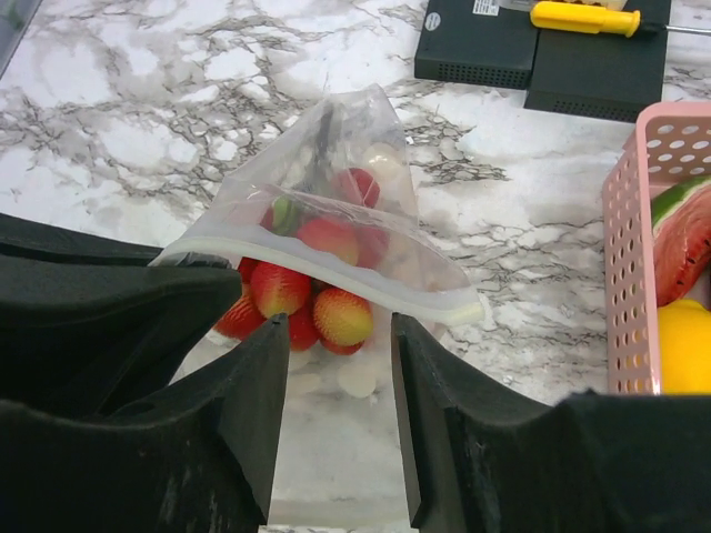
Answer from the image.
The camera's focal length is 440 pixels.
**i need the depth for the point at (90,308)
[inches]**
3 inches

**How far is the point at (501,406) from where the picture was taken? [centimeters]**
7 centimeters

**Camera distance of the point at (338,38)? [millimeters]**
428 millimeters

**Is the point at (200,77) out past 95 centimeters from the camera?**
no

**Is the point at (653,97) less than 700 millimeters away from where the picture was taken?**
yes

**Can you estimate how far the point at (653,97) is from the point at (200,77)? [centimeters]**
41 centimeters

